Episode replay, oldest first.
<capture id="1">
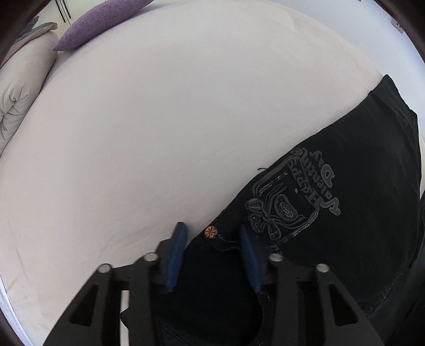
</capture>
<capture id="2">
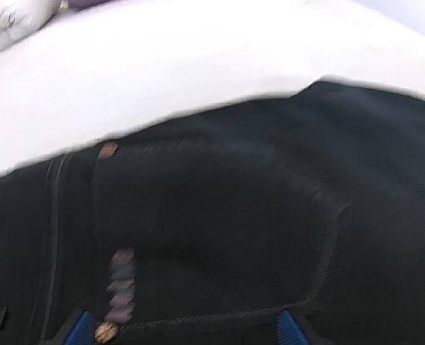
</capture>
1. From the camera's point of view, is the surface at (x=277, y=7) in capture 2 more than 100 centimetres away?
Nope
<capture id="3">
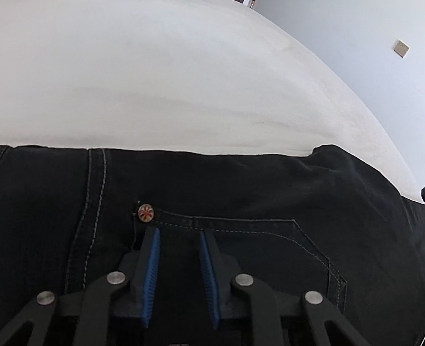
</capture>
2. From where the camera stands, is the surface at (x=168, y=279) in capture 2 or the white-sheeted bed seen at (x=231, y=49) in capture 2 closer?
The surface at (x=168, y=279) in capture 2
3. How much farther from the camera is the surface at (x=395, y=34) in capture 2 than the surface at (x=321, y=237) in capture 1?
36.6 centimetres
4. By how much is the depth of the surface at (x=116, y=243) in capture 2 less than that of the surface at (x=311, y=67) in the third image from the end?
3.2 centimetres
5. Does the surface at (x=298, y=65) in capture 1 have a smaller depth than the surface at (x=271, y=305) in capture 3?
Nope
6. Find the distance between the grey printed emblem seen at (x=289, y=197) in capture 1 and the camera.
Approx. 14.3 centimetres
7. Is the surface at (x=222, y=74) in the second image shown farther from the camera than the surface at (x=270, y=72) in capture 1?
Yep
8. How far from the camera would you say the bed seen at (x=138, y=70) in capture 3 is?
Approx. 23.6 centimetres
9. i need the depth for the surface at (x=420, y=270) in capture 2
Approx. 12.6 centimetres
